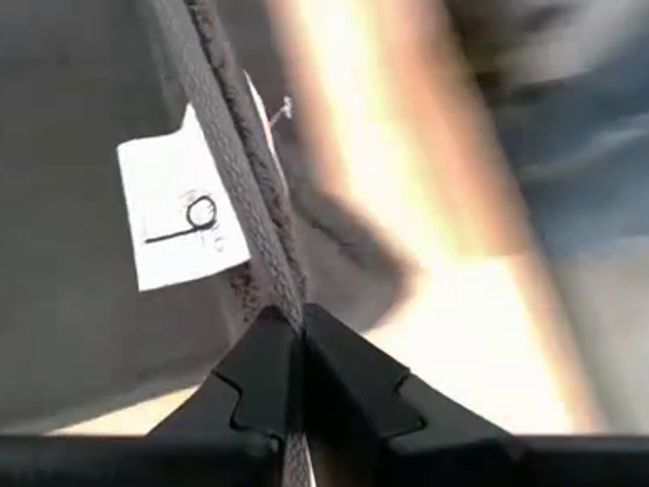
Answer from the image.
From where this photo was taken, how far away is the point at (349, 60)?

330 mm

Find the distance between the point at (347, 45) and the point at (484, 319).

180 mm

What distance separates the point at (347, 45) from the camera?

331 mm

